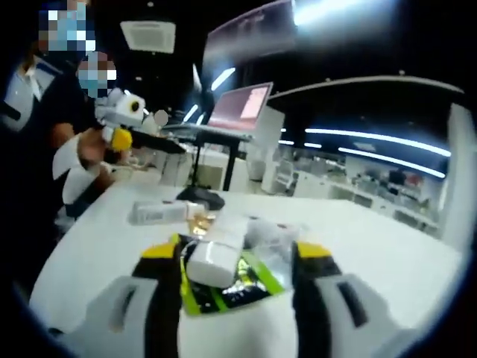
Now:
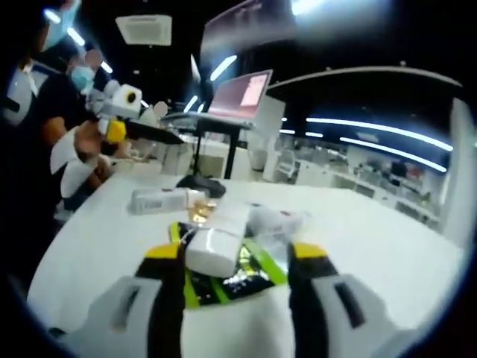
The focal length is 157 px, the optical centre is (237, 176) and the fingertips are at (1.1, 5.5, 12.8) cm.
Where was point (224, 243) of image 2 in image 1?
[223, 255]
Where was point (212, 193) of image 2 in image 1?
[211, 205]
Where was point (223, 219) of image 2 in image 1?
[222, 231]
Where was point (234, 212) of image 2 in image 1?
[232, 225]
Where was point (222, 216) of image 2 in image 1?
[221, 228]
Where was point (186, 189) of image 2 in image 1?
[186, 202]
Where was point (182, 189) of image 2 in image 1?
[183, 201]
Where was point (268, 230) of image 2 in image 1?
[265, 242]
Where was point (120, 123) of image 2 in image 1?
[126, 132]
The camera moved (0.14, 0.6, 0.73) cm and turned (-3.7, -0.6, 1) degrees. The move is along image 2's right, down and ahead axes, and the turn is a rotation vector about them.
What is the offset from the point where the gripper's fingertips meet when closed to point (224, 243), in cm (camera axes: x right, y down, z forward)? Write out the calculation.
Same point in image 1: (223, 255)
Lens distortion: small
Corrected for the turn = (223, 255) rotated by (3.7, 0.6, -1) degrees = (226, 243)
Shift in x = 226 - 224 = 2 px, too small to triangulate
Depth by eye ≈ 12.3 cm
Right of the camera ≈ -1.0 cm
Down from the camera ≈ 5.6 cm
From the fingertips = (right, down, depth) - fingertips = (-1.0, 5.6, 12.3) - (1.1, 5.5, 12.8) = (-2.1, 0.1, -0.5) cm
Between the fingers? maybe
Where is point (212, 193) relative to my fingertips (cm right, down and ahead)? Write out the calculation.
Same point in image 1: (211, 205)
Lens distortion: small
Corrected for the turn = (211, 205) rotated by (3.7, 0.6, -1) degrees = (213, 195)
Shift in y = 195 - 193 = 2 px, too small to triangulate
Depth by eye ≈ 30.1 cm
Right of the camera = (x - centre x) · depth / focal length = (212 - 237) · 30.1 / 157 = -4.8 cm
Down from the camera = (y - centre y) · depth / focal length = (193 - 176) · 30.1 / 157 = 3.3 cm
From the fingertips = (right, down, depth) - fingertips = (-4.8, 3.3, 30.1) - (1.1, 5.5, 12.8) = (-5.9, -2.2, 17.3) cm
Between the fingers? no
